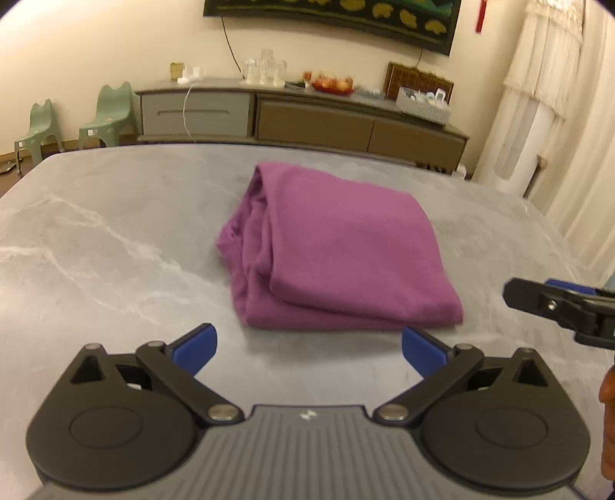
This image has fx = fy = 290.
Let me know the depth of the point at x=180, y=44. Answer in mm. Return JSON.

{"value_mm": 1201}

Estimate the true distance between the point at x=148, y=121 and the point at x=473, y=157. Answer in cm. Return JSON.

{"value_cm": 215.4}

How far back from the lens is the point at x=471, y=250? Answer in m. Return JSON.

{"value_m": 0.377}

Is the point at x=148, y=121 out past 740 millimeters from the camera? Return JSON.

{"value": true}

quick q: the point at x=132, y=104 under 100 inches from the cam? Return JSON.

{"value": true}

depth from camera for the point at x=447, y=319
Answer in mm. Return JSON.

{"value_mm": 241}

